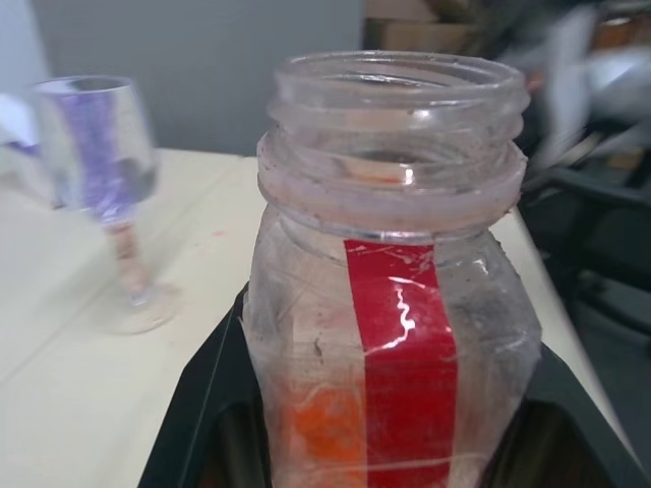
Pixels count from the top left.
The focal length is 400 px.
<question>distance from camera to the surface at (477, 222)?</question>
<answer>6.3 centimetres</answer>
<question>Check whether the surface at (183, 221) lies at a greater depth than the surface at (96, 179).</question>
<answer>yes</answer>
<question>Estimate the distance from the camera to the surface at (526, 422).</question>
<answer>6.3 centimetres</answer>
